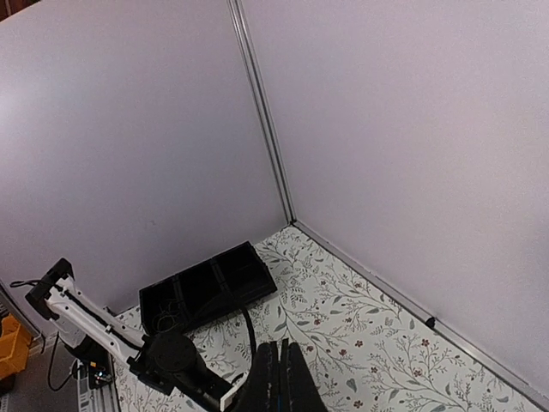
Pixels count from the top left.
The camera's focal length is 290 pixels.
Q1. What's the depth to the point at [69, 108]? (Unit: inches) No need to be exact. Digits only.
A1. 24

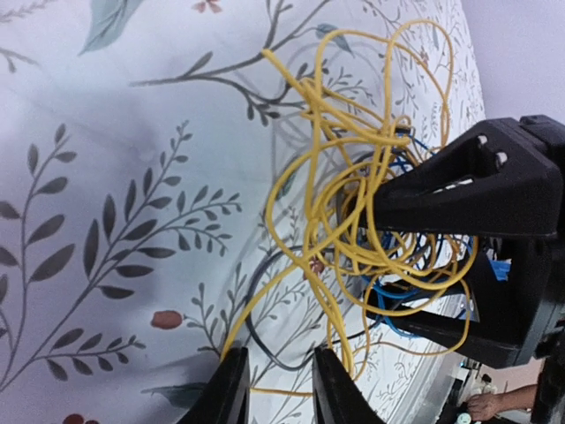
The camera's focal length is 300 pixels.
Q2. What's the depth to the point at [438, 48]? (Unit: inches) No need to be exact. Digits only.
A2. 8

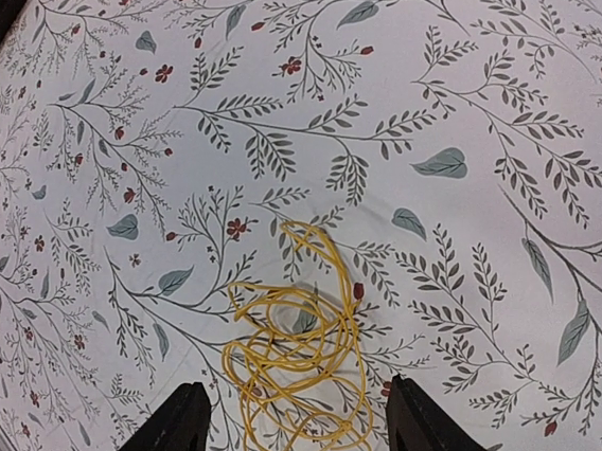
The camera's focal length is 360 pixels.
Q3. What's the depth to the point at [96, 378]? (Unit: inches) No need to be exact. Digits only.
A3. 10

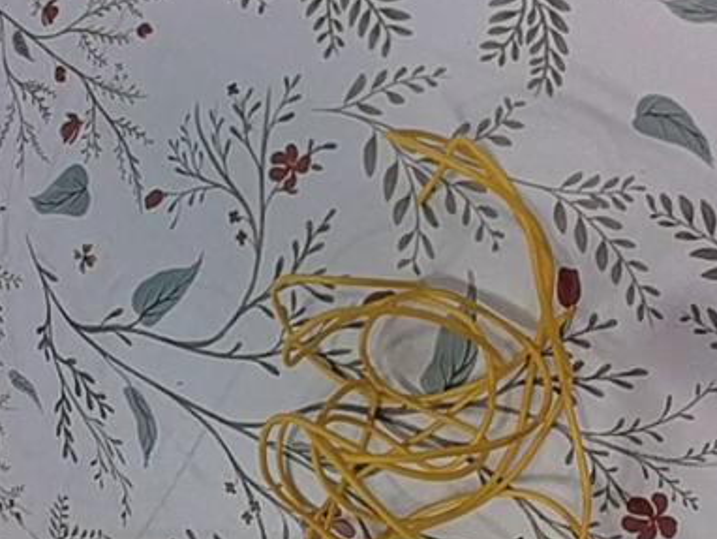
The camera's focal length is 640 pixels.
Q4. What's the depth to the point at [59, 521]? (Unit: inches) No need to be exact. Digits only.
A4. 9

